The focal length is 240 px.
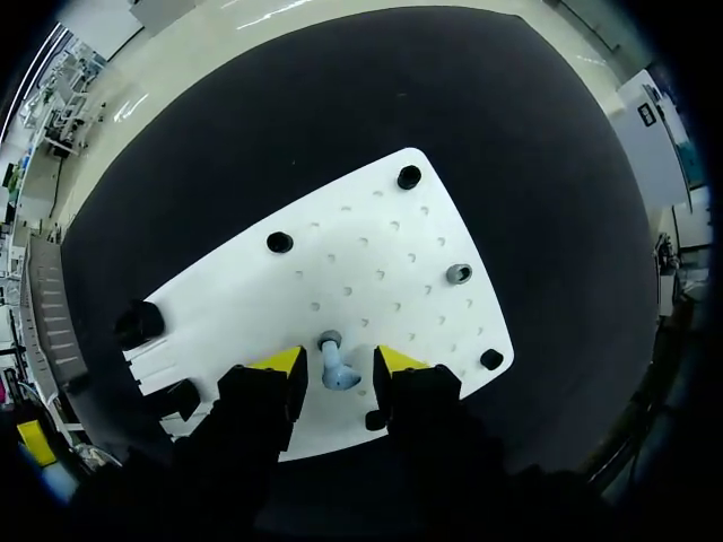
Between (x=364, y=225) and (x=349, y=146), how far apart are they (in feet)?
0.179

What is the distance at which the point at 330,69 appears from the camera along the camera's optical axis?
0.146 meters

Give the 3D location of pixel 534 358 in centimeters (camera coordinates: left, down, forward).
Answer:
(-13.8, 7.0, 12.6)

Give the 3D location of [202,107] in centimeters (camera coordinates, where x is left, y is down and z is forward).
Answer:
(13.0, -14.0, 15.0)

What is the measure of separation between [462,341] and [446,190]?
0.309ft

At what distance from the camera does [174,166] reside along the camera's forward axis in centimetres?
14.8

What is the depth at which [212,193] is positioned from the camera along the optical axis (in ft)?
0.471

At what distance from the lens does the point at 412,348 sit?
130 mm

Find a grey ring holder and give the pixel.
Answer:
[459,274]

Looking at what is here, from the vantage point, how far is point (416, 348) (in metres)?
0.130

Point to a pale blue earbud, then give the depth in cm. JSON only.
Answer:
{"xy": [336, 367], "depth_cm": 9.9}

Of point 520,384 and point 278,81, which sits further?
point 278,81

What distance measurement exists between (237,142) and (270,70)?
81 millimetres

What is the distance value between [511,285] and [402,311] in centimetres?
7.8

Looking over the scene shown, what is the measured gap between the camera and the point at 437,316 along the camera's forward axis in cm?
13.0

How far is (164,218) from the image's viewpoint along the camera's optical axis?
0.145m

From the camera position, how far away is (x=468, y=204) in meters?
0.135
